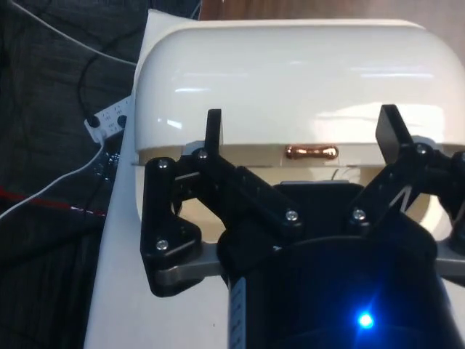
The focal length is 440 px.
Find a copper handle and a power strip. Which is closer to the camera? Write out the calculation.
Copper handle: pixel (310, 153), depth ≈ 36.1 cm
Power strip: pixel (110, 123), depth ≈ 141.3 cm
Compare the depths: 36.1 < 141.3
Closer to the camera: copper handle
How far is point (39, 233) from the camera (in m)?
1.47
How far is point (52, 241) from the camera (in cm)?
102.9
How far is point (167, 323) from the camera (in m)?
0.64
